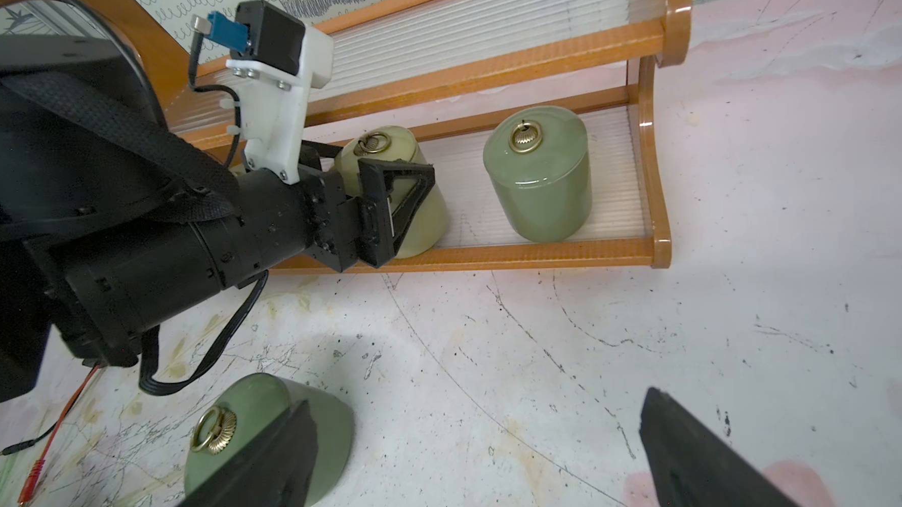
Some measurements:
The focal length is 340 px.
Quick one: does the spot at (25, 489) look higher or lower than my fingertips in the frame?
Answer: lower
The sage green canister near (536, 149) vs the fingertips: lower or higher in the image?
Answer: higher
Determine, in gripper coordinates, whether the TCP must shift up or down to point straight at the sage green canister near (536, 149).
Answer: up
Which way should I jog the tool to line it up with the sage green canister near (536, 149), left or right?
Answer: right
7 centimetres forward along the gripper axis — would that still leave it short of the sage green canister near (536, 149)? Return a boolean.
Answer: true
